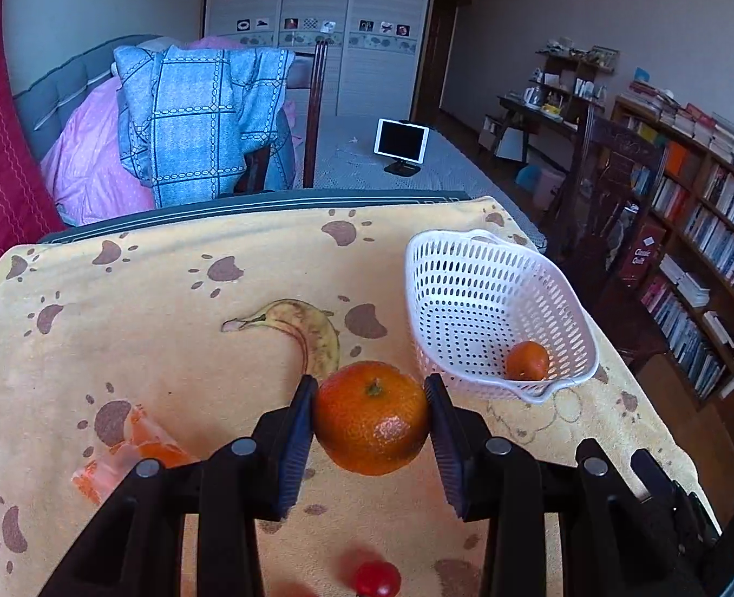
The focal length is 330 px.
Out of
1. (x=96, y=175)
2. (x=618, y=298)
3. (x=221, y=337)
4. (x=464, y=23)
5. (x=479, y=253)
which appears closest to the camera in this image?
(x=221, y=337)

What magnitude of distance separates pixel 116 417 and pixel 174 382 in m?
0.063

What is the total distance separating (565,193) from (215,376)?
1.063 m

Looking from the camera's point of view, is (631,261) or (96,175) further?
(631,261)

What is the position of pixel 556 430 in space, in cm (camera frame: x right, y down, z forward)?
(17.1, 12.0, 24.9)

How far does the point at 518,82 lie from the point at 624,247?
8.849 ft

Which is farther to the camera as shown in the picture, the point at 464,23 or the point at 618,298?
the point at 464,23

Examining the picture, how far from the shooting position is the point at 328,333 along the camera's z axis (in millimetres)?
268

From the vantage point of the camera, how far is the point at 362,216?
42.9cm

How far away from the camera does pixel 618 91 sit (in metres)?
1.569

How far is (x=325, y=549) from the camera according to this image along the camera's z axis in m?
0.171

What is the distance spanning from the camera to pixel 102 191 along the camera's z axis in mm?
773

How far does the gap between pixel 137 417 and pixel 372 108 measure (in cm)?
377.8

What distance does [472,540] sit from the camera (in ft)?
0.594

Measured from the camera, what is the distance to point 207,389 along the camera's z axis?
0.795 ft

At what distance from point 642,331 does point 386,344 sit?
38.48 inches

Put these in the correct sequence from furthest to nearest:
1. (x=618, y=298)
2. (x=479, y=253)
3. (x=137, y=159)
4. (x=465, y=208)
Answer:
1. (x=618, y=298)
2. (x=137, y=159)
3. (x=465, y=208)
4. (x=479, y=253)

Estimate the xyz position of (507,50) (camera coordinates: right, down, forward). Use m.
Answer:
(1.541, -2.745, 2.682)

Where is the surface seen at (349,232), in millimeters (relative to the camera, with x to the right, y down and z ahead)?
(-22, -82, 410)

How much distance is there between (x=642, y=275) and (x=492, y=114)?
2.620 metres

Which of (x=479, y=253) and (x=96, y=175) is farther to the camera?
(x=96, y=175)

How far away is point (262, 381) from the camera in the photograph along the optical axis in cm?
25.7

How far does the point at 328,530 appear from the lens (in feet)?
0.597
